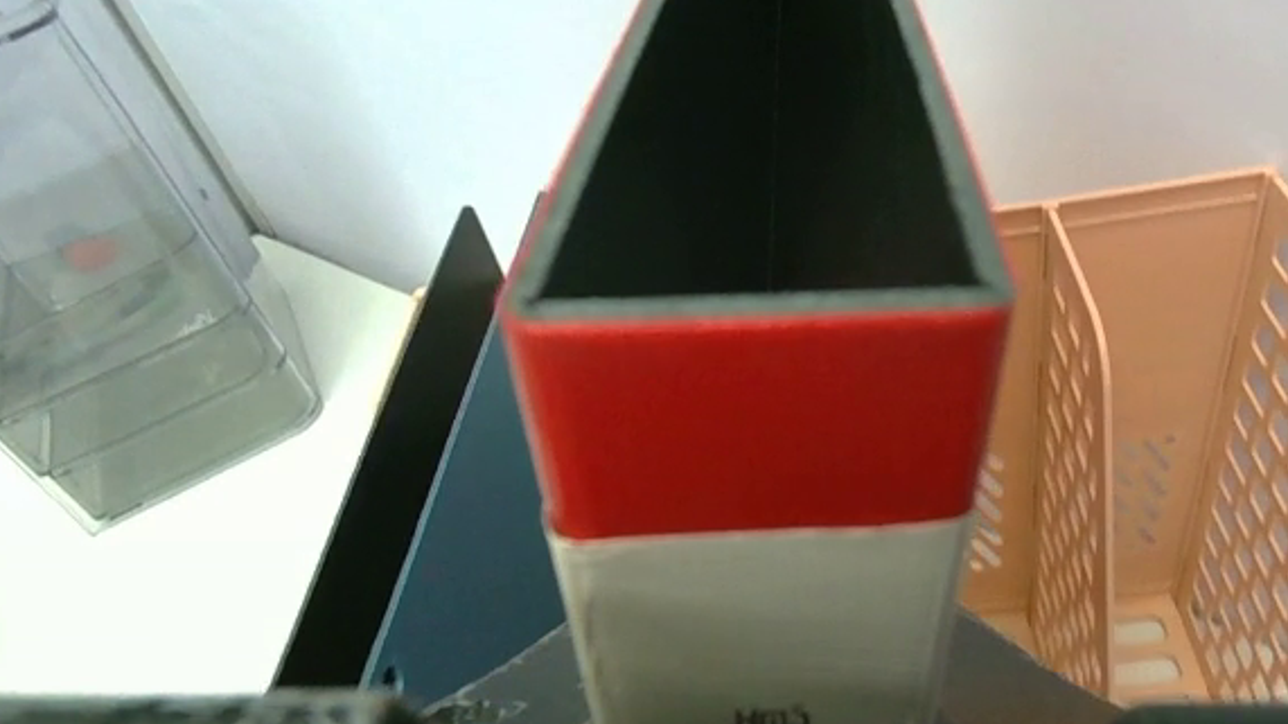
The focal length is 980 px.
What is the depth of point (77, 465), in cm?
68.1
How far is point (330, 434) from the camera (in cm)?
75.8
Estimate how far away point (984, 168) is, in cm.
43.3
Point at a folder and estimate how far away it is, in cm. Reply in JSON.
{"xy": [738, 677], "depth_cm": 6.0}
